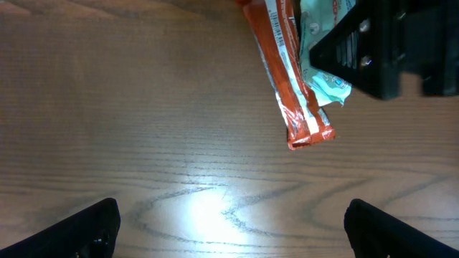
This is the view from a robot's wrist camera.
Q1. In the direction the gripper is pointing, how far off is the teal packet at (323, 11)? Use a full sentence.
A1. To be level with the teal packet at (323, 11), the gripper must still advance 0.171 meters.

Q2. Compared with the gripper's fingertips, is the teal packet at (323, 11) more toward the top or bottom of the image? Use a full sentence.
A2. The teal packet at (323, 11) is closer to the top edge than the gripper's fingertips.

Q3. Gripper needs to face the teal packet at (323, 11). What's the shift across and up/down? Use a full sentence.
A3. Aiming the tool tip at the teal packet at (323, 11) without moving forward requires 0.086 meters right and 0.076 meters up.

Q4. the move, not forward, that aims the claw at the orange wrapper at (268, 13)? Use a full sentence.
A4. Lining the jaws up with the orange wrapper at (268, 13) requires a translation of 0.035 meters right and 0.074 meters up.

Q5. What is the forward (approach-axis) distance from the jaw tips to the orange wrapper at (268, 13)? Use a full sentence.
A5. The fingertips would draw level with the orange wrapper at (268, 13) after a forward move of 0.168 meters.

